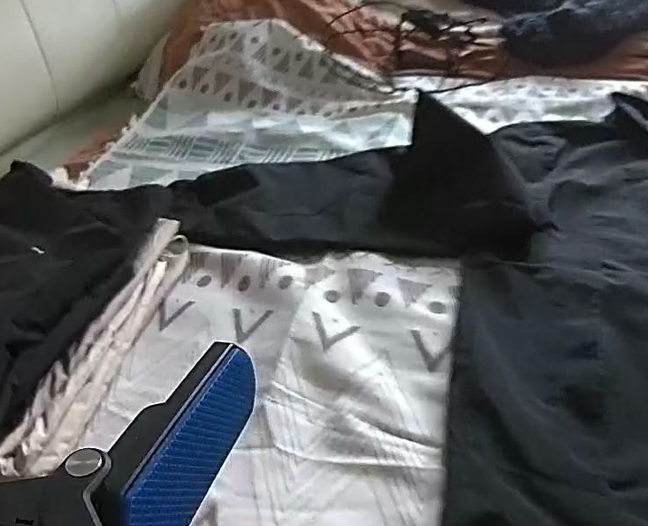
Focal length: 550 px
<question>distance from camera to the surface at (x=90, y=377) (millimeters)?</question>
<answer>About 388mm.</answer>
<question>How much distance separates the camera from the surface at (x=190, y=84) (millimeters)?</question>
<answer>About 872mm.</answer>
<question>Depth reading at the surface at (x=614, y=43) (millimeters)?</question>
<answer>About 856mm.</answer>
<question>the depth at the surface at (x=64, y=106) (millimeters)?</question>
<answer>About 886mm.</answer>
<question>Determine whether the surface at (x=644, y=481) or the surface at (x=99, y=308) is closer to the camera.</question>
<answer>The surface at (x=644, y=481).</answer>
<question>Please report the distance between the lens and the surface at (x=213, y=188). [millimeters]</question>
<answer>About 611mm.</answer>
